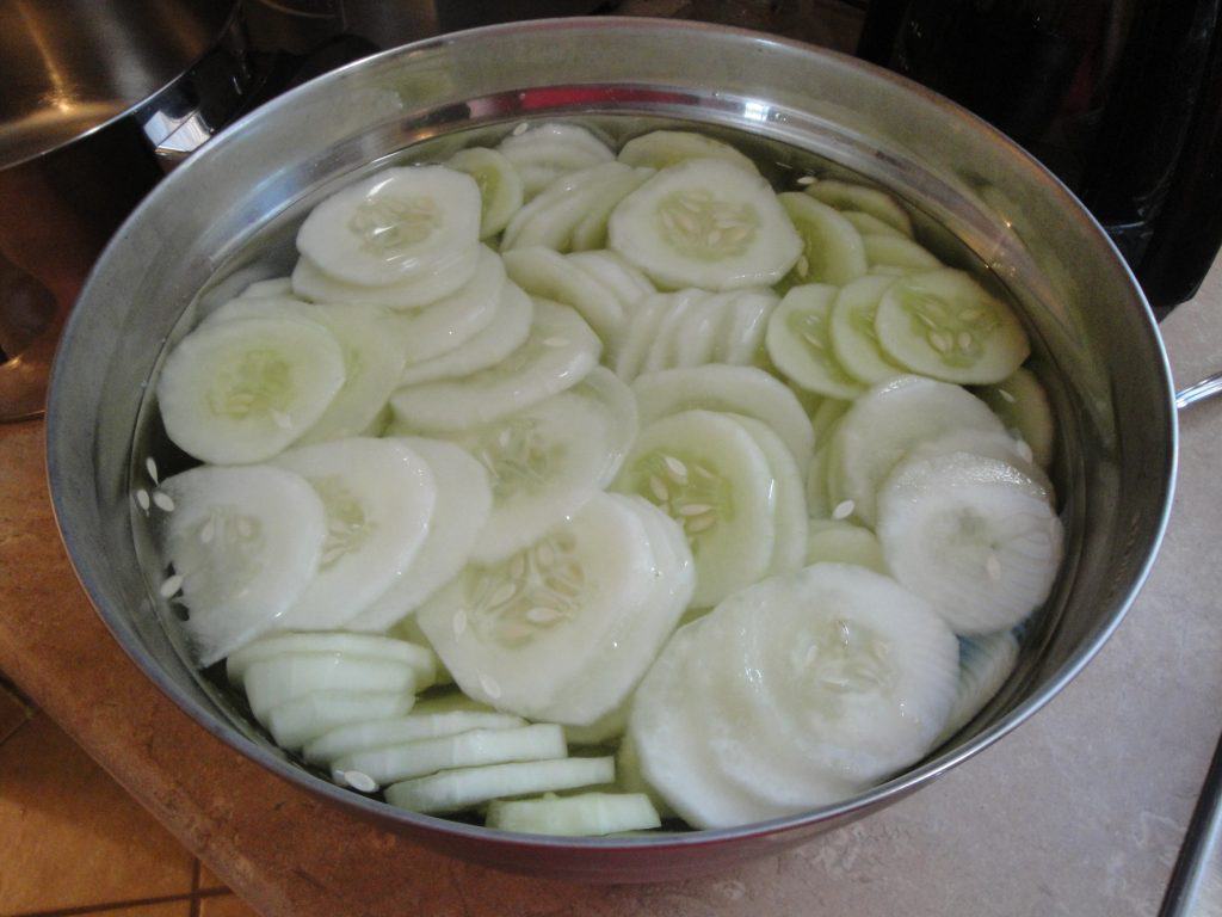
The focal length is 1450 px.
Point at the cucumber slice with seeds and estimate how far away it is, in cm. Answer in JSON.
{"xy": [499, 782], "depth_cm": 36.4}
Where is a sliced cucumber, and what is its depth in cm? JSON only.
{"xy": [544, 611], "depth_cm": 39.2}
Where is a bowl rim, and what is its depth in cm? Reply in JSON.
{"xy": [670, 837], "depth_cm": 31.7}
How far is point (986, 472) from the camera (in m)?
0.42
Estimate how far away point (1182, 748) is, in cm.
44.5
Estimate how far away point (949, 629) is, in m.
0.40
